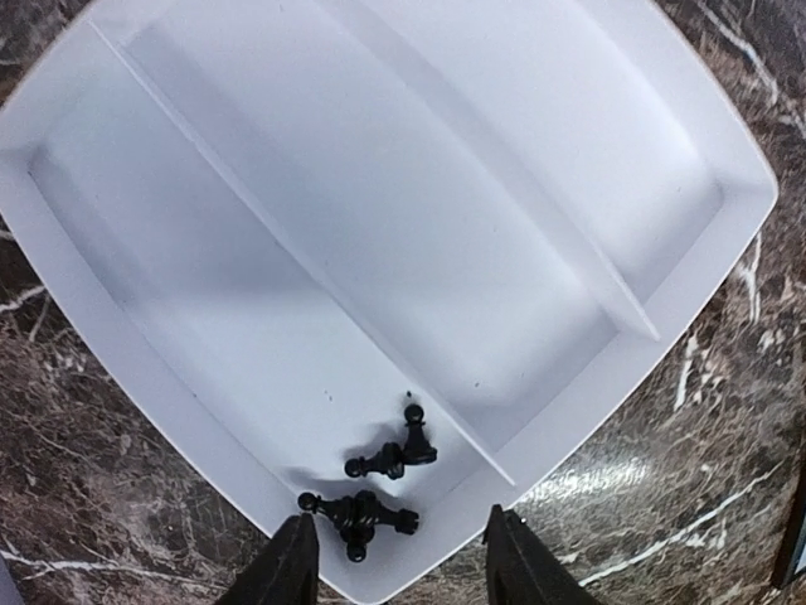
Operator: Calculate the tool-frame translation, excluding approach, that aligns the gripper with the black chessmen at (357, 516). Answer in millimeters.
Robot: Move 18 millimeters to the left and 62 millimeters down.
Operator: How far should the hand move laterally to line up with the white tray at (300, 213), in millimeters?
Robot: Around 39 millimeters to the left.
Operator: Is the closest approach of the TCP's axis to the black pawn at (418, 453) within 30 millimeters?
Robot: No
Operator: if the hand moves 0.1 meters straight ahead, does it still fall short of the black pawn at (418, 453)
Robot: No
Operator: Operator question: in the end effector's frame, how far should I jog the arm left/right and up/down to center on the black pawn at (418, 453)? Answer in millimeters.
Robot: The alignment correction needed for the black pawn at (418, 453) in gripper coordinates is 8 millimeters to the right and 40 millimeters down.
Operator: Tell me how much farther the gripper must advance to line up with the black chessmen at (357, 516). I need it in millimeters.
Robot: That'd be 54 millimeters.
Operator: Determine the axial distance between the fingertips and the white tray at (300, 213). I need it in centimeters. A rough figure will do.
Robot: The white tray at (300, 213) is 10 centimeters ahead.
